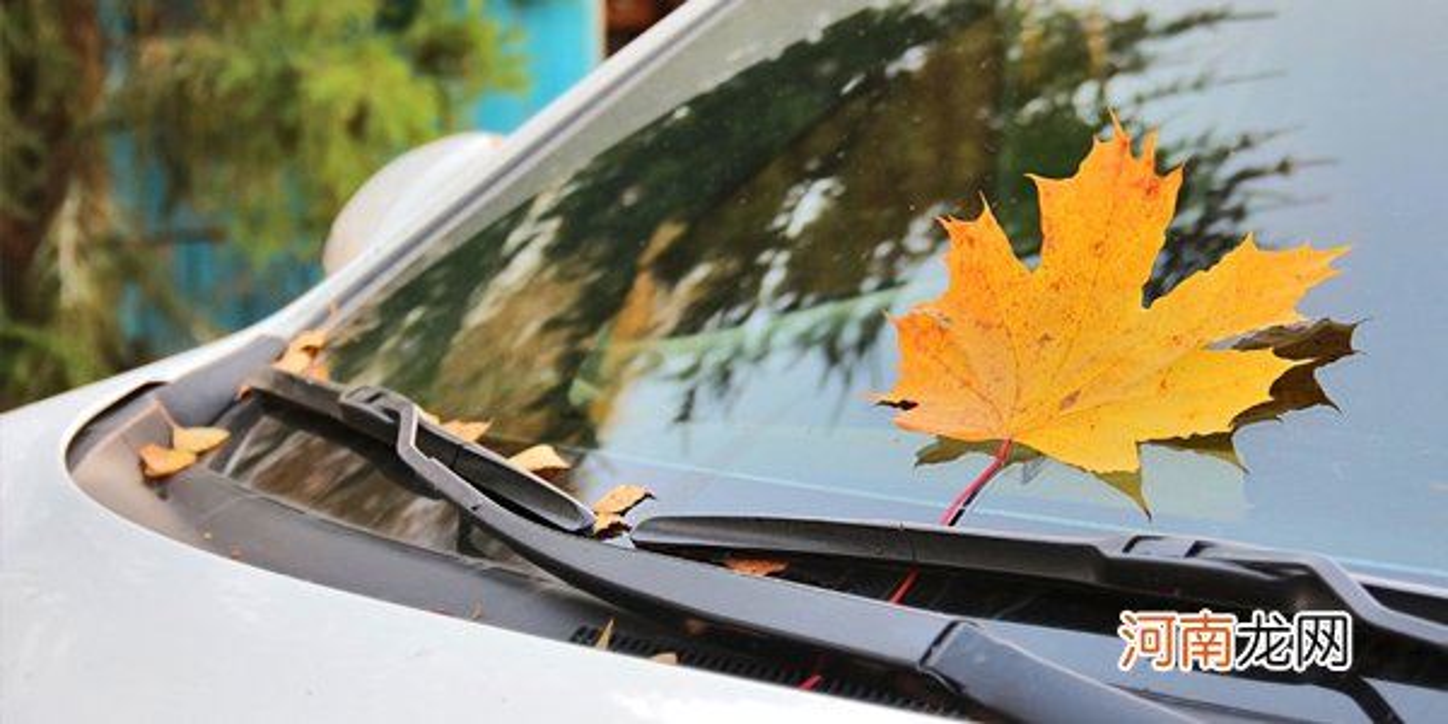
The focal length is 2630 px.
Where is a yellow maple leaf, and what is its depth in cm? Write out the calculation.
Pixel: (1094, 324)
Endpoints: (877, 396), (1335, 271)
Apparent size = √((1335 − 877)² + (396 − 271)²) = 475 px
Actual size ≈ 17.3 cm
Distance from the camera = focal length × actual size ÷ apparent size = 2630 × 17.3 ÷ 475 = 95.8 cm
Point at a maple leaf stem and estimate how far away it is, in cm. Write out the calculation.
Pixel: (976, 486)
Endpoints: (942, 524), (1012, 440)
Apparent size = √((1012 − 942)² + (524 − 440)²) = 109 px
Actual size ≈ 3.9 cm
Distance from the camera = focal length × actual size ÷ apparent size = 2630 × 3.9 ÷ 109 = 94.1 cm
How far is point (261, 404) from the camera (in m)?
1.16
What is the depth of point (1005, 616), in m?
0.87
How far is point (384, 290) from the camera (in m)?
1.26
